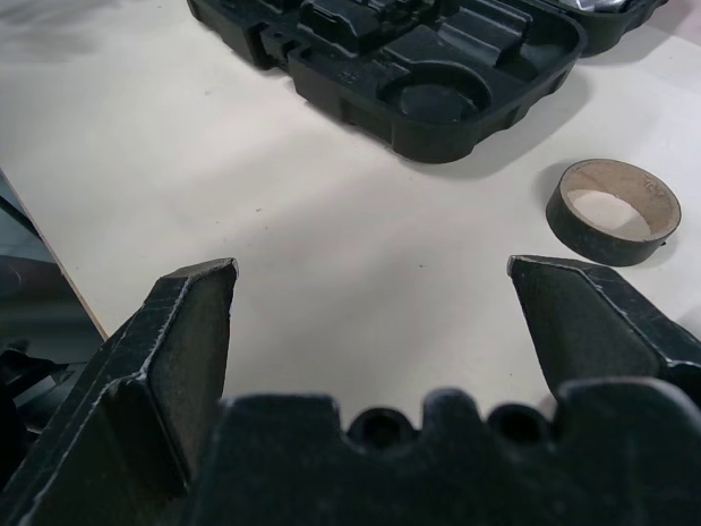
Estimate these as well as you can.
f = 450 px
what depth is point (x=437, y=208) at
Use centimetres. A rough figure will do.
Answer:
21cm
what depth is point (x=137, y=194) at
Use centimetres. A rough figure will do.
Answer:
21cm
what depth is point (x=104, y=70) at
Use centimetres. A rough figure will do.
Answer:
27cm
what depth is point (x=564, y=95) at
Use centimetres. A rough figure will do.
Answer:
25cm
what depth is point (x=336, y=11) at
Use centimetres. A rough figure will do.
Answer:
26cm
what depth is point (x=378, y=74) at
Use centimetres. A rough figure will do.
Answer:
24cm
